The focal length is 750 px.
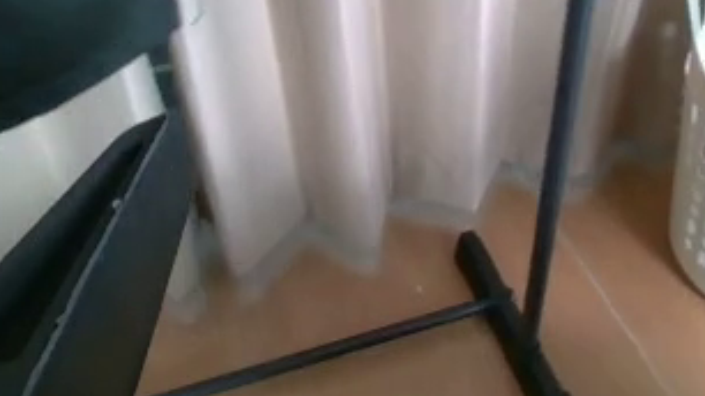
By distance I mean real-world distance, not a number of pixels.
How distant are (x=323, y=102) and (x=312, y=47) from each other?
8.0 centimetres

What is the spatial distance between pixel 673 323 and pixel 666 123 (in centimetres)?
34.2

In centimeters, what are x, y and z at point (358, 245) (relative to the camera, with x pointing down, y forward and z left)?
(6.7, 110.1, -1.0)

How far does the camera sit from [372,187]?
104.6cm

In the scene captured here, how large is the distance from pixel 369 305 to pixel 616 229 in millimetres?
398

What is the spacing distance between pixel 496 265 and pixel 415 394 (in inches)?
9.52

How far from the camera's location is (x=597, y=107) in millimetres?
1083

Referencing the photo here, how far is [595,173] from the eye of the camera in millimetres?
1184

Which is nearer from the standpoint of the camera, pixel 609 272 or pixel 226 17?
pixel 226 17

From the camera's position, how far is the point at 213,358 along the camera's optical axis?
101.9 centimetres

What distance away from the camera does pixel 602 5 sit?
37.98 inches

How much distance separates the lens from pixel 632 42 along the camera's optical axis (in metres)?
1.045

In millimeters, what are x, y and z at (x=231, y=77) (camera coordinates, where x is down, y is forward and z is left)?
(-140, 875, 137)

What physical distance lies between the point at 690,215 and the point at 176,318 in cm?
70.8

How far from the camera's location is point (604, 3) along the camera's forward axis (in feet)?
3.149

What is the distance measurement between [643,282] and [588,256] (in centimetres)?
8.6

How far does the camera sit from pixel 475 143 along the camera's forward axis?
3.401 feet

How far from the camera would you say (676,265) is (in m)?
1.071

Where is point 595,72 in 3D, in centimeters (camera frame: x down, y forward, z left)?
(-18.0, 104.1, -34.6)

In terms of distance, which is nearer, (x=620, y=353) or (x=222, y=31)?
(x=222, y=31)
